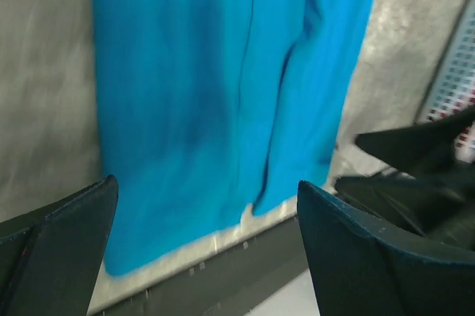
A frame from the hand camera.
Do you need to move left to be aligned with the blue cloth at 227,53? no
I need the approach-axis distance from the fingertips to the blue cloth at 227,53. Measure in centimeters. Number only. 8.1
